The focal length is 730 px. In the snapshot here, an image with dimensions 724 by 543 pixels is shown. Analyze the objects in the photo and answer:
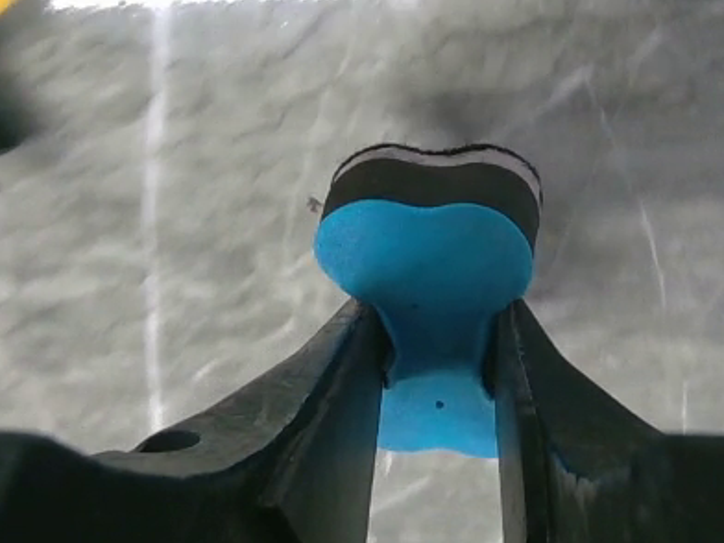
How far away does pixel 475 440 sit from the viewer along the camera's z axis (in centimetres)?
15.4

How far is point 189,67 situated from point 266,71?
1.7cm

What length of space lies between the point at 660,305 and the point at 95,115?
0.462ft

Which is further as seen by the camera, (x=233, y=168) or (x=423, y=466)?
(x=423, y=466)

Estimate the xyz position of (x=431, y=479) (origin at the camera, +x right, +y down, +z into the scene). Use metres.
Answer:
(0.024, 0.069, 0.246)

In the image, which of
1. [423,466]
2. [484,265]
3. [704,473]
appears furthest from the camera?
[423,466]

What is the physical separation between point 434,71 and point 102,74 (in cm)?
7.2

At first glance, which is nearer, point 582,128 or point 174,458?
point 174,458

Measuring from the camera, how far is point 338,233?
0.392 ft

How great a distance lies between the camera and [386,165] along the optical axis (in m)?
0.121

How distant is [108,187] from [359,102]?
2.71 inches

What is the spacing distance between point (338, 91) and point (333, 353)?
0.065 meters

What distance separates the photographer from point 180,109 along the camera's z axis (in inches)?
6.42

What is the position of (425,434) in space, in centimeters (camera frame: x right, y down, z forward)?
(1.4, 3.4, 15.5)

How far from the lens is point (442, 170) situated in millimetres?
119

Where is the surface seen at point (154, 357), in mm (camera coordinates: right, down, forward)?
(-61, 25, 227)

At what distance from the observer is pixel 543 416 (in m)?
0.084

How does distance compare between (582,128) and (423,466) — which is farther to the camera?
(423,466)

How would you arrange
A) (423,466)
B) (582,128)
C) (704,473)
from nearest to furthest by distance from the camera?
(704,473) < (582,128) < (423,466)

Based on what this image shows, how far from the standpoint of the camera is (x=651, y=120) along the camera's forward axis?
0.141 metres

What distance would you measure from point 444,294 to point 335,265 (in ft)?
0.063

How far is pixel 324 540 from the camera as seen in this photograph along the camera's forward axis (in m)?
0.086

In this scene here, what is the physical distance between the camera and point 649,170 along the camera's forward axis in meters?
0.149
